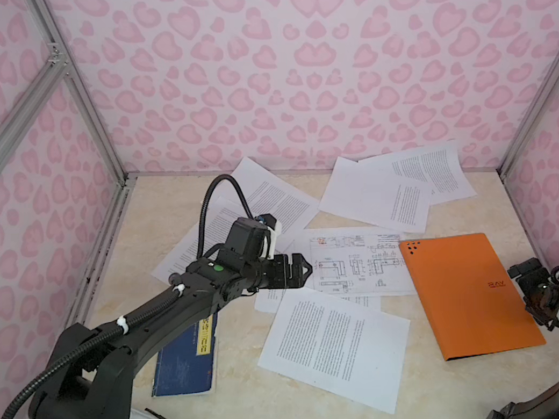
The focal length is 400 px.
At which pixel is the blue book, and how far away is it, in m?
(186, 367), 0.854 m
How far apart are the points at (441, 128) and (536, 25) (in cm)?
32.5
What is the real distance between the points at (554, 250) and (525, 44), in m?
0.527
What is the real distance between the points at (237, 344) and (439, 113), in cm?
80.4
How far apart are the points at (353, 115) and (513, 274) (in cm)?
56.3
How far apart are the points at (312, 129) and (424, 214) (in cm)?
39.8
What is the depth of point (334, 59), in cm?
99.5
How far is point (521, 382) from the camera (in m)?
0.841
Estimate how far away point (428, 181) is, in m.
1.215
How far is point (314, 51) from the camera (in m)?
0.978
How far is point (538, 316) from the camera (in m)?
0.862
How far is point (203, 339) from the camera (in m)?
0.887
